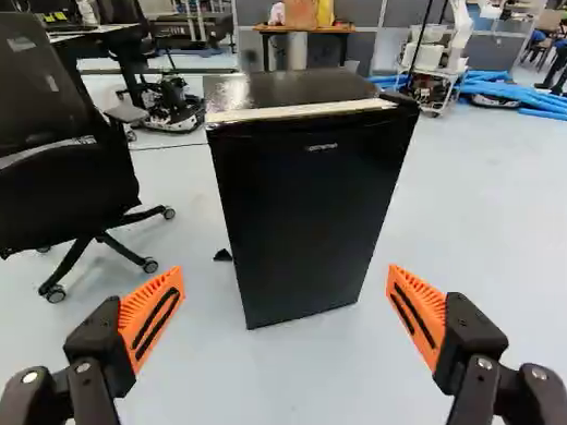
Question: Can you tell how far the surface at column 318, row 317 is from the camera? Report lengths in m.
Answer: about 1.005 m

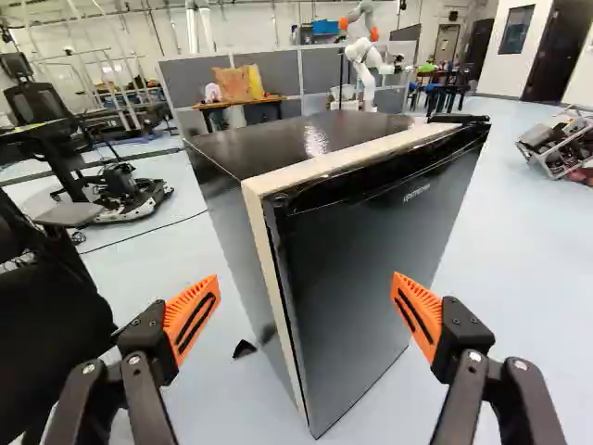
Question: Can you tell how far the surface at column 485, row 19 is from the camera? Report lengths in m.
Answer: about 5.342 m

